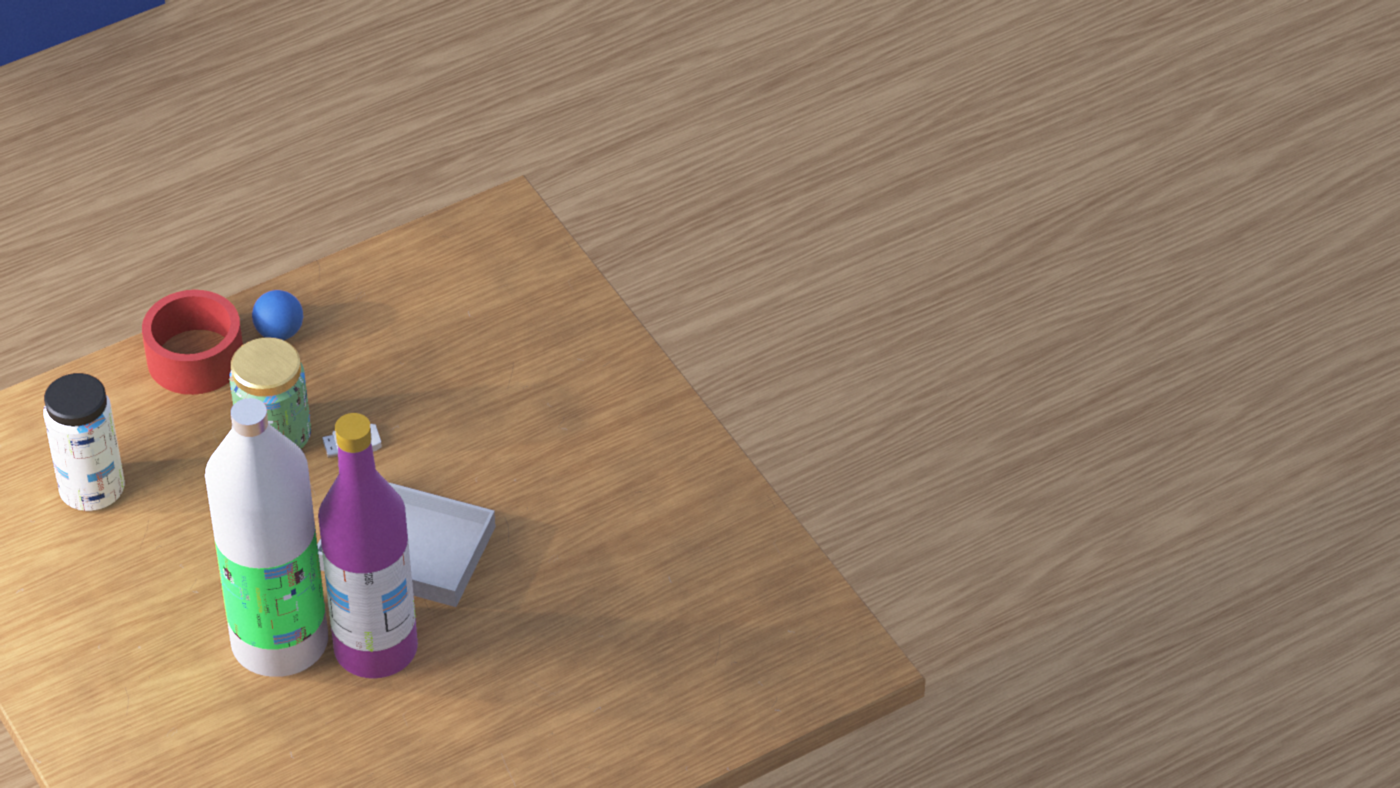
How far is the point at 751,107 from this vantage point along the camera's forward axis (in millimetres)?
4834

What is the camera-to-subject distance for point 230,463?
3132 millimetres

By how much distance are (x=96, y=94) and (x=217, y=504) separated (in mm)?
1802

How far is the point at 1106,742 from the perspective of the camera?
13.620 feet

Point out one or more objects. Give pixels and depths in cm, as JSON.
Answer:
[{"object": "jar", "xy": [274, 385], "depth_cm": 340.9}, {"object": "ball", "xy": [277, 315], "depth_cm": 355.1}]

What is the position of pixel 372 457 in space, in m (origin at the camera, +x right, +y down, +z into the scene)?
(-0.279, 0.054, 3.139)

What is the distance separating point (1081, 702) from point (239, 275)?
3.977 ft

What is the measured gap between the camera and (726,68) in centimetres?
488.3

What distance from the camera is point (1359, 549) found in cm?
433.8

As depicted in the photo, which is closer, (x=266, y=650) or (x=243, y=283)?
(x=266, y=650)

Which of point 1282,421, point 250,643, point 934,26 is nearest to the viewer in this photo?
point 250,643

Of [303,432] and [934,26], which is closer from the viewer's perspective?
[303,432]

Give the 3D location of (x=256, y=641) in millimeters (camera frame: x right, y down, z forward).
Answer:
(-395, 220, 3280)

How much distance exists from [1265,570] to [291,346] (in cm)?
138.6

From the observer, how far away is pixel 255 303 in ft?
11.707

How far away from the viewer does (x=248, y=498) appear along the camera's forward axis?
123.51 inches

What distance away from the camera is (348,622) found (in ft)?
10.693

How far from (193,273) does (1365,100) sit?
1543 mm
